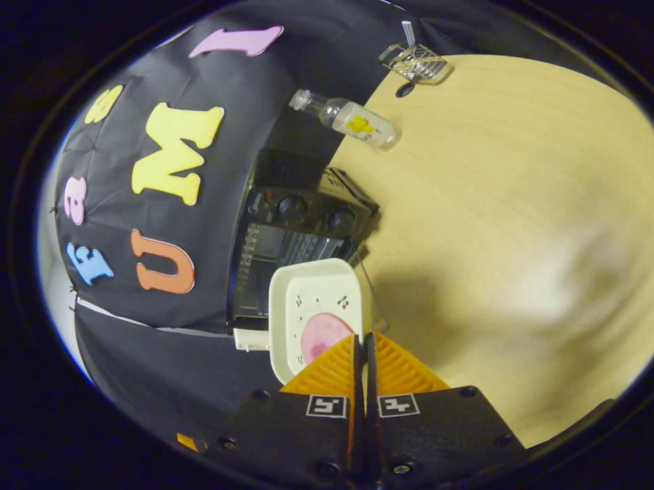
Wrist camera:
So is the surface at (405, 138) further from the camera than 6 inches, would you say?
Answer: yes
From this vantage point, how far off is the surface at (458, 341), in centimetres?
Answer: 18.4 centimetres
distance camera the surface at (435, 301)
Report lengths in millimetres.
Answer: 223 millimetres
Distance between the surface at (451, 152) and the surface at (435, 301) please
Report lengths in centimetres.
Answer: 22.0 centimetres
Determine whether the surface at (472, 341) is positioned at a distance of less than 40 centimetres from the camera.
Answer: yes
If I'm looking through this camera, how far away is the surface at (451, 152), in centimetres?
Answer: 22.7 centimetres
